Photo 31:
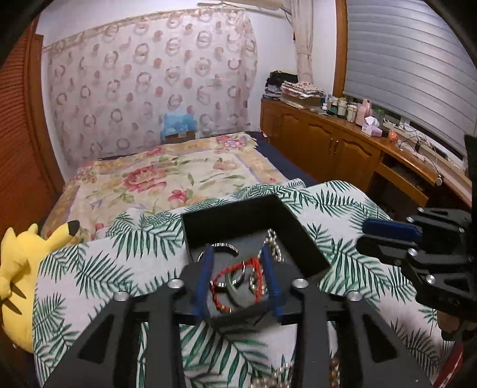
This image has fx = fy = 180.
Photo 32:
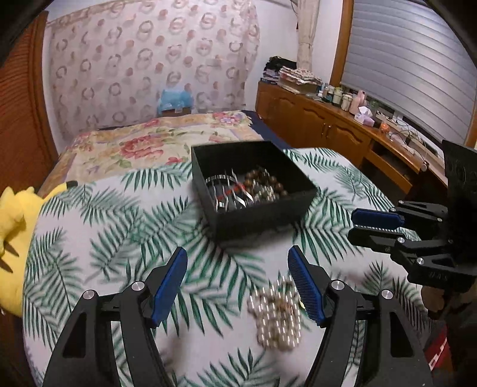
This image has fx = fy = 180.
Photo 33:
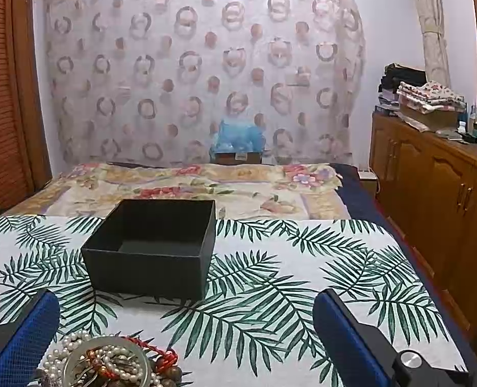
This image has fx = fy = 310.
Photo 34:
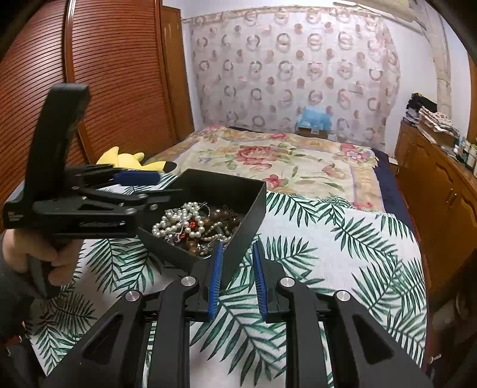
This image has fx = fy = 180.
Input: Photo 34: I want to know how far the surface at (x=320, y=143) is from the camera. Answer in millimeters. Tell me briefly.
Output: About 1137 mm from the camera.
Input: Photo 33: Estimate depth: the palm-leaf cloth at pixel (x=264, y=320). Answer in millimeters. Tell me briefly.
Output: About 288 mm.
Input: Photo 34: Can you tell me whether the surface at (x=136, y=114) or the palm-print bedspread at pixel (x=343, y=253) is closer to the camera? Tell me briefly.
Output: The palm-print bedspread at pixel (x=343, y=253), I think.
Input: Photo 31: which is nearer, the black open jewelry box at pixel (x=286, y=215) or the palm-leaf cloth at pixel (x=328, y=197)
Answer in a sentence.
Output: The nearer one is the black open jewelry box.
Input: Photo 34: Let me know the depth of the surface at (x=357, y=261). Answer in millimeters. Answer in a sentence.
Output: It's roughly 183 mm from the lens.
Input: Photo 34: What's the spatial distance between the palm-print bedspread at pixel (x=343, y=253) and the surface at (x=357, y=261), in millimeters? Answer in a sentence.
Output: It's about 23 mm.
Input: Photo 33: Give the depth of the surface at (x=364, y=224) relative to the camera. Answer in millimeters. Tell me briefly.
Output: Estimated at 456 mm.
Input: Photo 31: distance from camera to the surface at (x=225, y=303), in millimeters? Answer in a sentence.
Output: Its depth is about 180 mm.
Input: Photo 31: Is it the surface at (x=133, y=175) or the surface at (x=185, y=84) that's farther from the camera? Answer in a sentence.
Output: My answer is the surface at (x=185, y=84).
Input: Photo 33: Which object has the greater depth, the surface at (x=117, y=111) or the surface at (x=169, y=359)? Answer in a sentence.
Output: The surface at (x=117, y=111) is further away.
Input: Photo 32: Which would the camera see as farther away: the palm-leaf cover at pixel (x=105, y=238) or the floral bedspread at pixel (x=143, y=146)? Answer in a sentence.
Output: The floral bedspread is further.
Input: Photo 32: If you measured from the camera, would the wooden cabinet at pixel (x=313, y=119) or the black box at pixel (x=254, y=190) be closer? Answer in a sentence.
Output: The black box is closer to the camera.
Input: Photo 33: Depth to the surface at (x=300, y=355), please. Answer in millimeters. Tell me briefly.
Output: About 247 mm from the camera.
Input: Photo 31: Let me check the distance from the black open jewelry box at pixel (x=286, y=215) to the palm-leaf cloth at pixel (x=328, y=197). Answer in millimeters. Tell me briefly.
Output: Close to 168 mm.
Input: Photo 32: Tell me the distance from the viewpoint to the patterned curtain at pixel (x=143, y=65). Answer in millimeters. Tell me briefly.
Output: Approximately 1251 mm.
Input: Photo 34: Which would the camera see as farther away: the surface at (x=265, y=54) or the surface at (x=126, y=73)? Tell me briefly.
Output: The surface at (x=265, y=54), by depth.
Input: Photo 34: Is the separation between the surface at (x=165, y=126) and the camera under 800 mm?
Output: No
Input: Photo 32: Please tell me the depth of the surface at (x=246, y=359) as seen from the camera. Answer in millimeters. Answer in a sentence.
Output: It's about 119 mm away.
